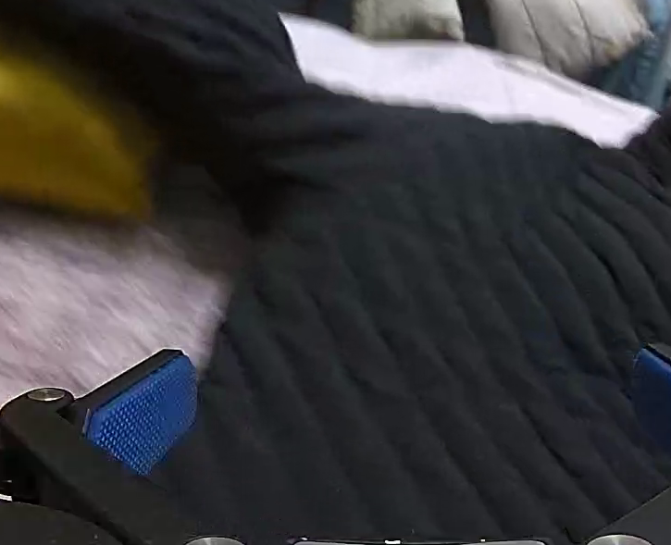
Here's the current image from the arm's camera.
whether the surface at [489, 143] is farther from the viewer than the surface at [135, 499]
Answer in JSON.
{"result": true}

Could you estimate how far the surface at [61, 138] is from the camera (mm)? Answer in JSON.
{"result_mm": 343}

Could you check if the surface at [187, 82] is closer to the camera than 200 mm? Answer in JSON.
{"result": false}

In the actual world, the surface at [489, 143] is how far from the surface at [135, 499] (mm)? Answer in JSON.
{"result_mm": 362}

